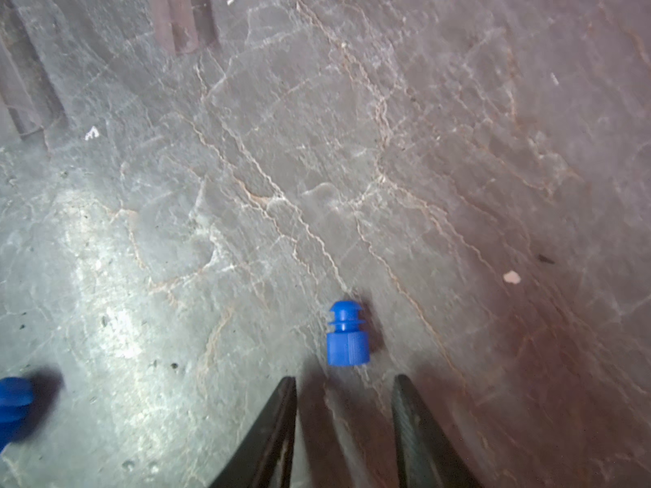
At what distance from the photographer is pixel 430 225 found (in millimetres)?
119

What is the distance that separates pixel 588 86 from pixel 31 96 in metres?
0.257

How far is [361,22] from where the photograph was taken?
0.433 feet

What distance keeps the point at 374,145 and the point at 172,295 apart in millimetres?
102

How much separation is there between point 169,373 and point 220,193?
0.218 ft

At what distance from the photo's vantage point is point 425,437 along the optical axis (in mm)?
68

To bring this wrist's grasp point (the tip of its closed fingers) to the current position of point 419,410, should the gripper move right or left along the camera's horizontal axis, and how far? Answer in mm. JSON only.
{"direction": "right", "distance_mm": 21}

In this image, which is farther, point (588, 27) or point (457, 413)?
point (588, 27)

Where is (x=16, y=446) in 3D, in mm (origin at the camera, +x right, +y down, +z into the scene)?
(-104, 64, 99)

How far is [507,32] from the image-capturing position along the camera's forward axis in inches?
5.37

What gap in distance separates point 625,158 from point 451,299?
11.8 cm

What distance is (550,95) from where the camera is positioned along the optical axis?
0.435 feet

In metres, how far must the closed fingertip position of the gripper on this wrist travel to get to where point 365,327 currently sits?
0.026

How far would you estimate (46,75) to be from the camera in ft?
0.389

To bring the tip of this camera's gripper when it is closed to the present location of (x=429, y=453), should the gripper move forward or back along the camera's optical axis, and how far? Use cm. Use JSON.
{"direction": "back", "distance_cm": 3.2}

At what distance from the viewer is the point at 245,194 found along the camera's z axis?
4.58 inches

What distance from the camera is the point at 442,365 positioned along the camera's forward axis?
11.1 cm

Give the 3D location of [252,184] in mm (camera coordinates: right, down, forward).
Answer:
(-30, -23, 117)

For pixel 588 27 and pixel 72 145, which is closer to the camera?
pixel 72 145

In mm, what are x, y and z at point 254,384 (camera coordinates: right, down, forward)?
(-27, 50, 106)

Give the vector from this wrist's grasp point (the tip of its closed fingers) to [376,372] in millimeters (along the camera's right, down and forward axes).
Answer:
(15, -2, 14)

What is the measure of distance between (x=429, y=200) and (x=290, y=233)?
0.207 ft

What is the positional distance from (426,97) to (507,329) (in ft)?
0.345

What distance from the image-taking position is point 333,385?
0.352ft
